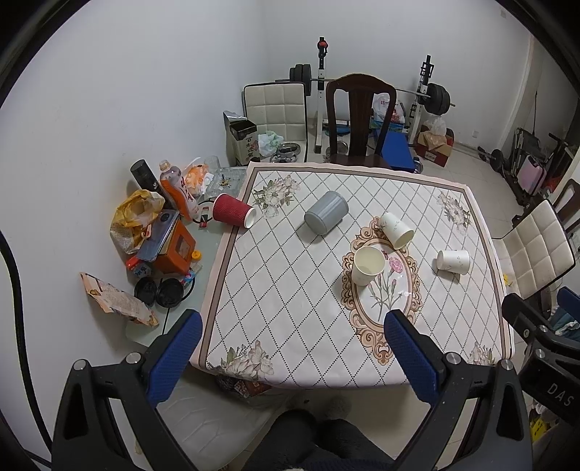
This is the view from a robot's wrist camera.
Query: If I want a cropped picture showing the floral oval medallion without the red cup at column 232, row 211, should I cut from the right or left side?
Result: left
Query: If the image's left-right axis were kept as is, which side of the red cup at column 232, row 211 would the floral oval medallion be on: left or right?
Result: right
